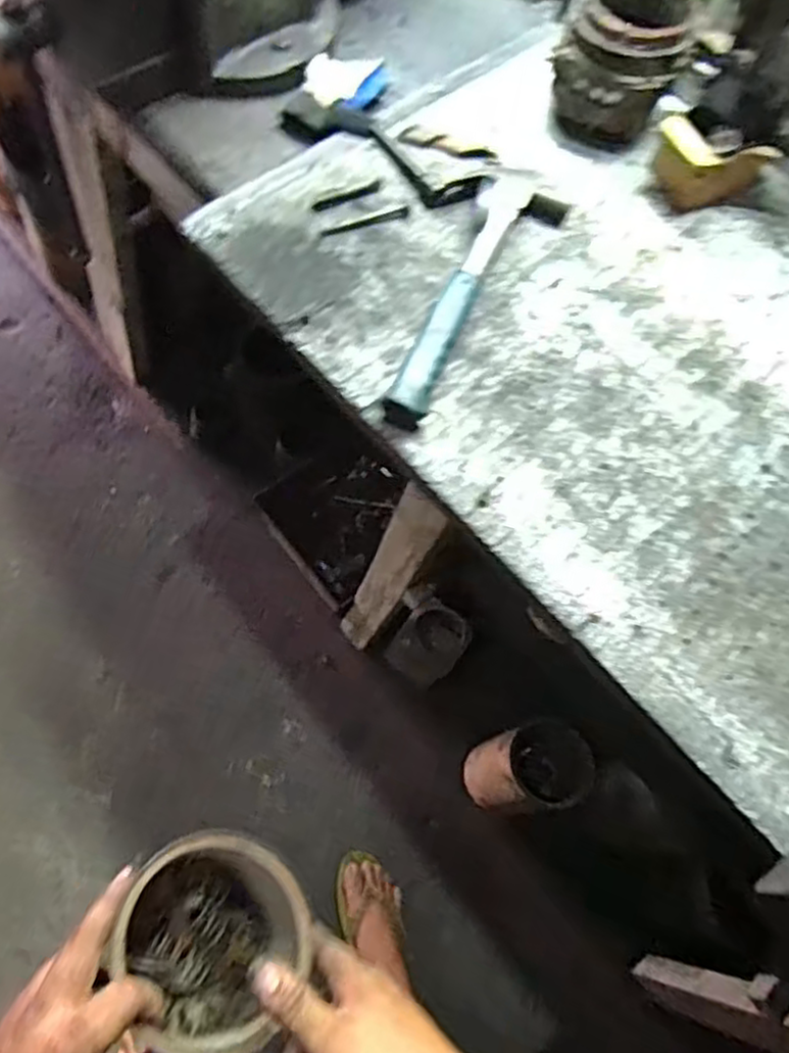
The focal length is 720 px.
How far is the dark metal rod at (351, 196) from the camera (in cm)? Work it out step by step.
Edge pixels: (311, 209), (382, 183)
Physical size ≈ 8.2 cm
Size in pixels = √((382 − 311)² + (209 − 183)²) = 76 px
Depth = focal length × physical size / size in pixels = 720 × 8.2 / 76 = 77.7 cm
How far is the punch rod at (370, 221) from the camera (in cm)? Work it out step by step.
Edge pixels: (320, 232), (410, 210)
Physical size ≈ 9.9 cm
Size in pixels = √((410 − 320)² + (232 − 210)²) = 93 px
Depth = focal length × physical size / size in pixels = 720 × 9.9 / 93 = 76.6 cm
